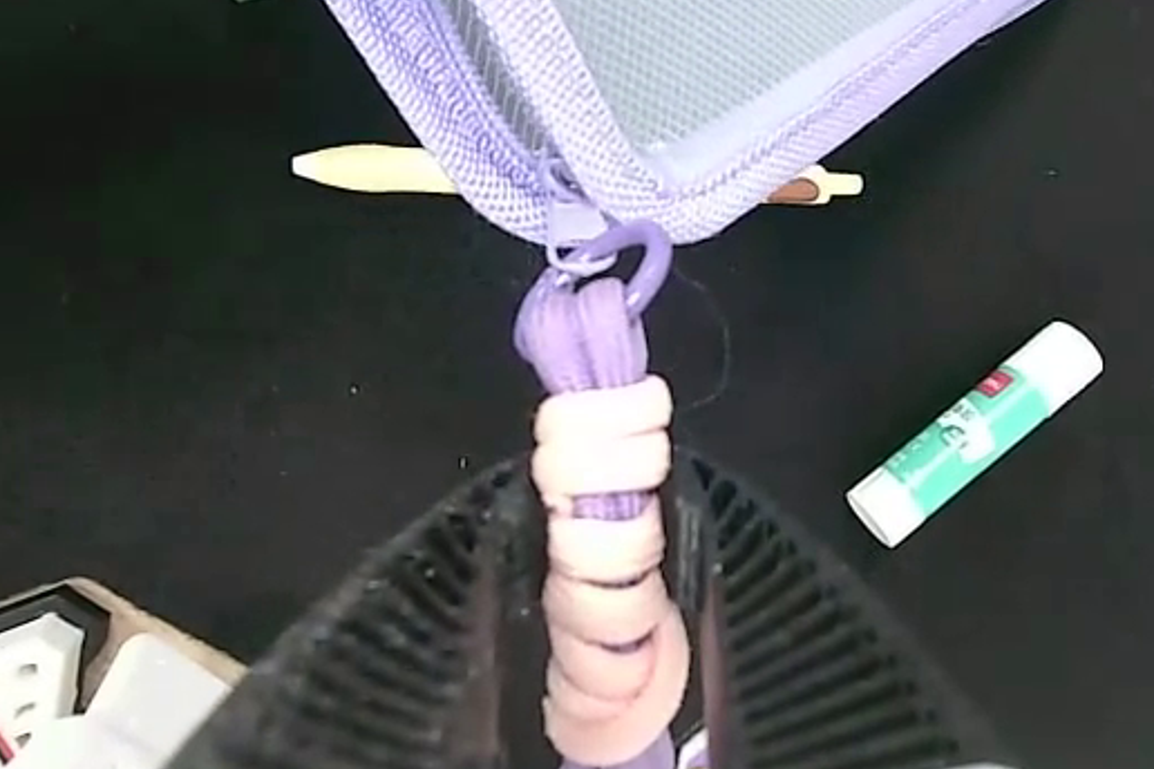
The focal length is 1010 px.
(1) how wide the green-and-white glue stick is, in millimeters?
Solution: About 21 mm, judging by the image.
(2) what's the real distance the green-and-white glue stick @ (976, 432) to the cream pen @ (361, 168)
Answer in millimeters.
Solution: approx 187 mm
(3) What is the distance between the camera and the cream pen, in millimeters?
Solution: About 247 mm from the camera.
